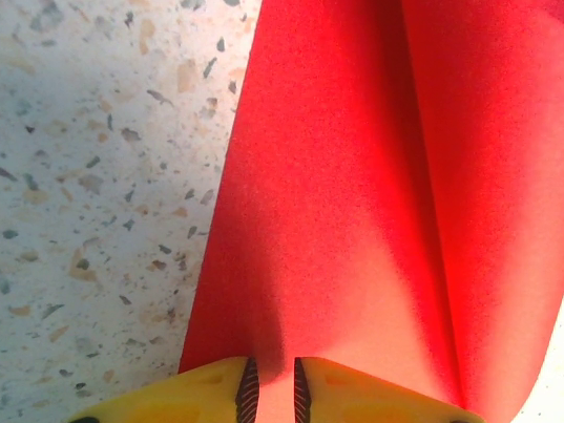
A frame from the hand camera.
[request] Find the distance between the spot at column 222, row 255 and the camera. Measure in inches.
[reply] 3.1 inches
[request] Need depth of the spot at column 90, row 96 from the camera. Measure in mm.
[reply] 62 millimetres
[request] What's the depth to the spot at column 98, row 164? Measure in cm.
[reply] 6.5 centimetres
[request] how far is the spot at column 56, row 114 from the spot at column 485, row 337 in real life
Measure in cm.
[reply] 11.1 centimetres
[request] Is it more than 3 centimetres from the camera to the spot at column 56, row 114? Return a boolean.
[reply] true
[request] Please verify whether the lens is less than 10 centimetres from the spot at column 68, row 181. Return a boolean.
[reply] true
